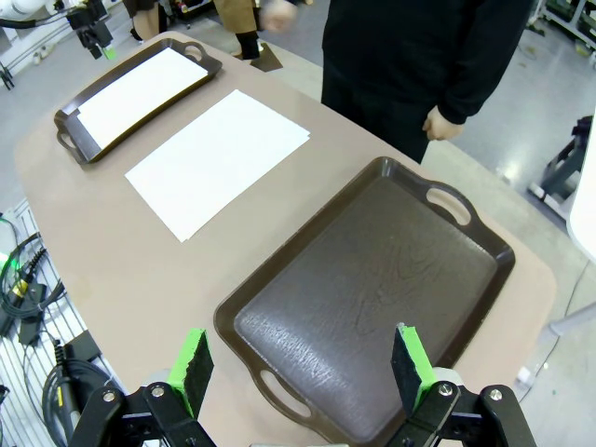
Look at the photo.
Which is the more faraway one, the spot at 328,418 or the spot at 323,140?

The spot at 323,140.

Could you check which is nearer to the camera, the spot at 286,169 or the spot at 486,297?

The spot at 486,297.

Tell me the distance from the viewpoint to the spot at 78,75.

202.3 cm.

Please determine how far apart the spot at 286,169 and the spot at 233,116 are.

15.4 cm.

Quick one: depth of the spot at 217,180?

51.9 cm.

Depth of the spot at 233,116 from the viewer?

57.3 cm.

